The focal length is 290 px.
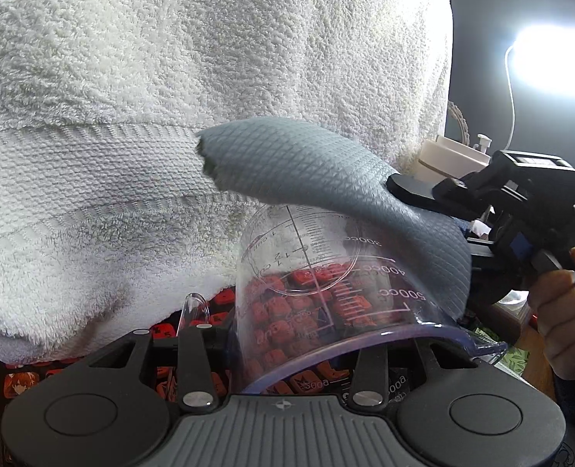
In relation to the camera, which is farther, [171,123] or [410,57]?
[410,57]

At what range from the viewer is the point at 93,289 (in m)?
0.14

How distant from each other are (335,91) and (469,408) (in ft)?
0.81

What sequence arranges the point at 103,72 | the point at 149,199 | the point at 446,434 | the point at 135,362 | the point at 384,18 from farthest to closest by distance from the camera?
the point at 384,18
the point at 149,199
the point at 103,72
the point at 135,362
the point at 446,434

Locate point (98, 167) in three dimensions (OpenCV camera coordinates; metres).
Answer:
(-0.098, -0.035, 0.123)

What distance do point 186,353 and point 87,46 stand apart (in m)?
0.16

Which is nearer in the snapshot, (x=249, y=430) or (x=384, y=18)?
(x=249, y=430)

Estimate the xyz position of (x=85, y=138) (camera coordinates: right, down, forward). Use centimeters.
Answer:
(-10.1, -4.8, 11.2)

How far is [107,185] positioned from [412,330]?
15.4cm

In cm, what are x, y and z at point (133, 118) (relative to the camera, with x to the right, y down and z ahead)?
(-8.3, -6.3, 13.2)

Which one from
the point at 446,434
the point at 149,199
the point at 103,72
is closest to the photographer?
the point at 446,434

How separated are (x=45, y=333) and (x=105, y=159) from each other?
10.0 centimetres

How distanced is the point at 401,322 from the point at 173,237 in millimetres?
148

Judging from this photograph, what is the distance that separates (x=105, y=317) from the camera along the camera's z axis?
0.14 meters

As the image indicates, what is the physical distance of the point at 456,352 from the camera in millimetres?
73

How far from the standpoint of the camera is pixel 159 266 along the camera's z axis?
17.4 centimetres

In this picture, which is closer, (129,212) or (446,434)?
(446,434)

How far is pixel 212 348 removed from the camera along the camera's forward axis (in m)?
0.09

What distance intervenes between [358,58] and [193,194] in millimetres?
198

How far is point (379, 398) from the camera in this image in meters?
0.06

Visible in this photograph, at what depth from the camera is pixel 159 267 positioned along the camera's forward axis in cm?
17.4

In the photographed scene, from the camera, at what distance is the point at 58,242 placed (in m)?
0.11

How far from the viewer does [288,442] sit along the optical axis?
4.6cm
